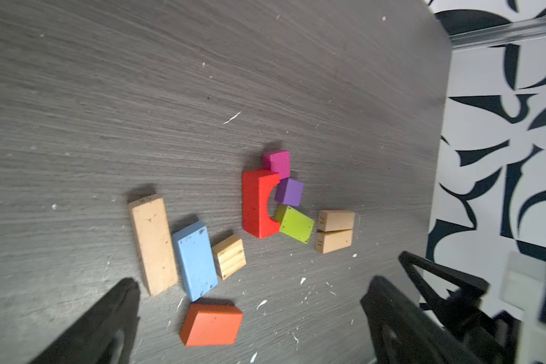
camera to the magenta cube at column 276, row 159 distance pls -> 29.0 centimetres
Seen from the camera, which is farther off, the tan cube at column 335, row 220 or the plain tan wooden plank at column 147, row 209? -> the tan cube
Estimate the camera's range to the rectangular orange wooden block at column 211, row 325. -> 25.3 centimetres
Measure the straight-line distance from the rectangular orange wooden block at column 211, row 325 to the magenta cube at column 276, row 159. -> 16.8 centimetres
